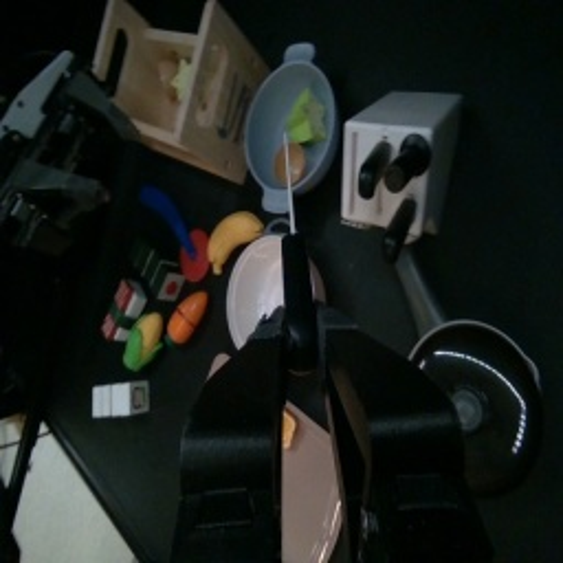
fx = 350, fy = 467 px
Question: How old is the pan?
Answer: The photo can't tell me how old the pan is.

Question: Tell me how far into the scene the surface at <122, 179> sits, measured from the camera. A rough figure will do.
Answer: 66 cm

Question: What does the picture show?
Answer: A black gripper holds a knife by its handle above a dark surface with toy food, dishes, a pan, a knife block and a wooden box.

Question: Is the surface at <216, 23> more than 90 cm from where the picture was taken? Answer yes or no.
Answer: No

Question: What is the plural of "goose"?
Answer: The plural of "goose" is "geese".

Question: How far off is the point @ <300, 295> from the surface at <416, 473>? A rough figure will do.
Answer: 7 cm

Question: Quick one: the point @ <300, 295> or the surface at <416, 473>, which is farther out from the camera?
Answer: The point @ <300, 295>

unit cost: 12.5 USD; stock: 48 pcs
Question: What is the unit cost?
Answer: The unit cost is 12.5 USD.

